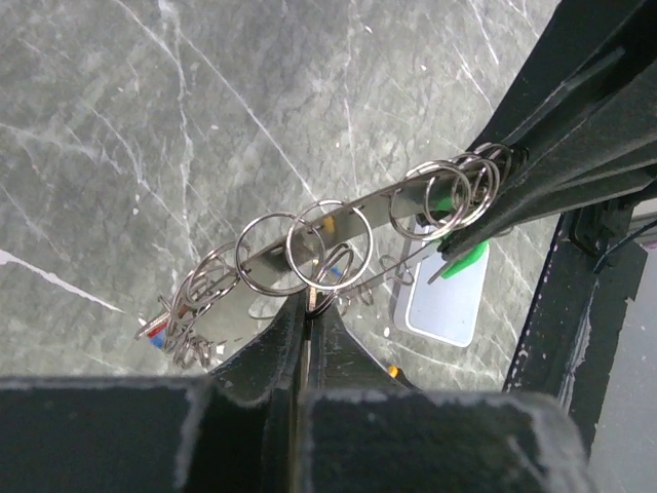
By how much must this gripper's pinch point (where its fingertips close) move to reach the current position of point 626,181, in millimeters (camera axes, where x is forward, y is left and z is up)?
(1, -107, 41)

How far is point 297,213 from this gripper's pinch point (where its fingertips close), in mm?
230

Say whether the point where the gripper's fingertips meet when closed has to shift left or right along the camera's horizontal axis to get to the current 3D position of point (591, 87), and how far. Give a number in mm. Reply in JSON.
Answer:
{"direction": "right", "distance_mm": 74}

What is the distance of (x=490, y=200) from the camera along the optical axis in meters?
0.131

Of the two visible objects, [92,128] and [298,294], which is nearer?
[298,294]

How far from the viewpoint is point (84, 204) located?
324mm

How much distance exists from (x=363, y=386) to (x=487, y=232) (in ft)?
0.303

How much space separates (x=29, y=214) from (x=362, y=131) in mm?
276

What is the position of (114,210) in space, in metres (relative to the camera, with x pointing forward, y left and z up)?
(0.330, 0.159, 0.027)

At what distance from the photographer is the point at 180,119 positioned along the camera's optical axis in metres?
0.357

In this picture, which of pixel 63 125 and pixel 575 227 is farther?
pixel 575 227

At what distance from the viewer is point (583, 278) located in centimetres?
47.4

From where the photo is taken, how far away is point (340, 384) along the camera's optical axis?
0.076m

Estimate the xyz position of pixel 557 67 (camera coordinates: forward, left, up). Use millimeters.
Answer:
(117, -61, 48)

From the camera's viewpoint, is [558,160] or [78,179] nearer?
[558,160]

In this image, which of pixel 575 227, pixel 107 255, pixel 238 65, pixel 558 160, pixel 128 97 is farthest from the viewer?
pixel 575 227

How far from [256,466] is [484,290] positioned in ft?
1.343

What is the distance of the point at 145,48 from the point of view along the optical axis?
35.8cm

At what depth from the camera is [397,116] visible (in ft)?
1.407

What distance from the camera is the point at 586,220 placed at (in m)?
0.480

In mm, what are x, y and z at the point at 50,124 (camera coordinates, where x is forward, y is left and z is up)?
(325, 204, 89)

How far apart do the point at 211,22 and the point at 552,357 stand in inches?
17.78

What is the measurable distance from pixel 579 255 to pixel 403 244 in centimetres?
21.6

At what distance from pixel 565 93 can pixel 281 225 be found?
27.5 cm

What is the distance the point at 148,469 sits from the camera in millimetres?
30

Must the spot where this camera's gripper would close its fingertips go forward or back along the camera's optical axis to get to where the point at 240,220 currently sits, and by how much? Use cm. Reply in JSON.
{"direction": "forward", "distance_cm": 21.2}

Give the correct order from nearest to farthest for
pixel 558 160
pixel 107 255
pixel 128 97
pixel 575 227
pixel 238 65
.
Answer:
pixel 558 160 → pixel 107 255 → pixel 128 97 → pixel 238 65 → pixel 575 227
